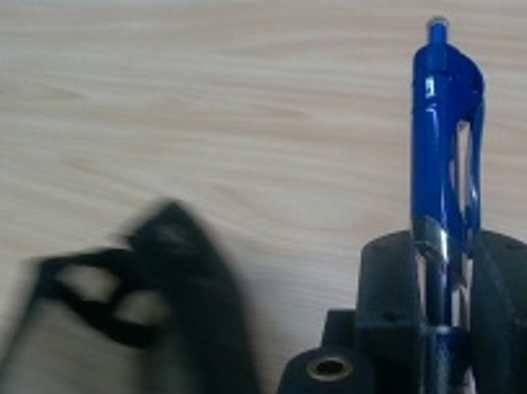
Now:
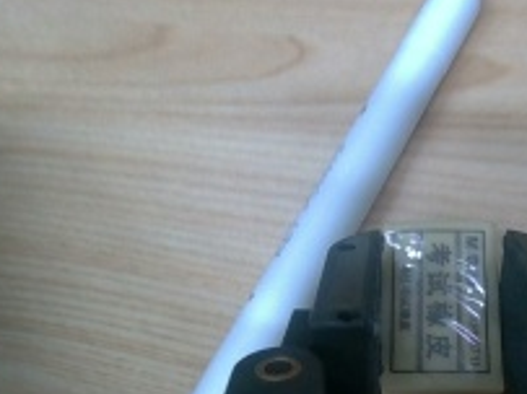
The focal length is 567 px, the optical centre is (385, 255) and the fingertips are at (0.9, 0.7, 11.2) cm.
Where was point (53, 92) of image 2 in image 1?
[316, 250]
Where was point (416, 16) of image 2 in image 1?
out of view
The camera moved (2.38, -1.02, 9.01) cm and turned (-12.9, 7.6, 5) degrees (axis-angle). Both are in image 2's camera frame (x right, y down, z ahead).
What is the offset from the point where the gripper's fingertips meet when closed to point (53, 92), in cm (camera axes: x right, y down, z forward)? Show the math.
Match in image 1: (316, 250)
Lens distortion: small
Corrected for the turn = (316, 250) rotated by (12.9, -7.6, -5) degrees = (229, 128)
Disparity in x = 229 - 53 = 176 px
Pixels from centre = 229 - 385 = -156 px
Depth = (focal length * move right - pixels from centre * move ahead) / disparity = (567 * 2.38 - (-156) * 9.01) / 176 = (1349.46 - (-1405.56)) / 176 = 2755.02 / 176 = 15.7 cm
Right of the camera = (x - centre x) * depth / focal length = (53 - 385) * 15.7 / 567 = -9.2 cm
Down from the camera = (y - centre y) * depth / focal length = (92 - 255) * 15.7 / 567 = -4.5 cm
Offset = (right, down, depth) - fingertips = (-9.2, -4.5, 15.7) - (0.9, 0.7, 11.2) = (-10.1, -5.2, 4.5) cm
Is that point where the fingertips would close? no
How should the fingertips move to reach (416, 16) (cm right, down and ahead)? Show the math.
Match in image 1: out of view, so can't triangulate
Depth: about 13.2 cm
Right of the camera = (x - centre x) * depth / focal length = (416 - 385) * 13.2 / 567 = 0.7 cm
Down from the camera = (y - centre y) * depth / focal length = (16 - 255) * 13.2 / 567 = -5.6 cm
Offset = (right, down, depth) - fingertips = (0.7, -5.6, 13.2) - (0.9, 0.7, 11.2) = (-0.2, -6.3, 2.0) cm
Is that point where the fingertips would close? no
